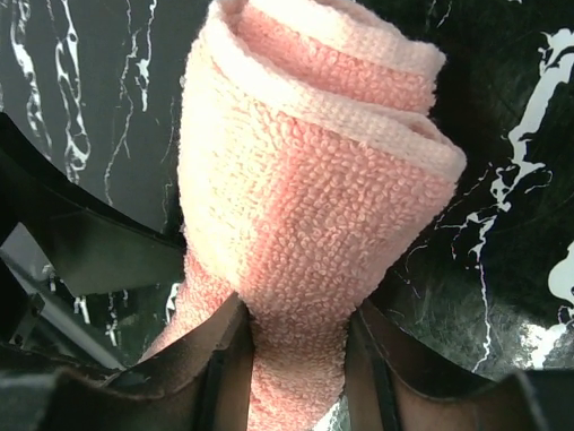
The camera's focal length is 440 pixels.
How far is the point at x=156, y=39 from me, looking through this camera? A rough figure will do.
Roughly 228 millimeters.

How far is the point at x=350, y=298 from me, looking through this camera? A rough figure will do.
Roughly 121 millimeters.

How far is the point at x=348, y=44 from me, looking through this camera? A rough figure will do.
Roughly 102 millimeters.

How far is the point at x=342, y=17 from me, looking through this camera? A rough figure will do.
Roughly 101 millimeters.

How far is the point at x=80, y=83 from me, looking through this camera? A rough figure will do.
Roughly 275 millimeters.

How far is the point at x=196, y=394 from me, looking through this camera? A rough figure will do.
Roughly 63 millimeters.

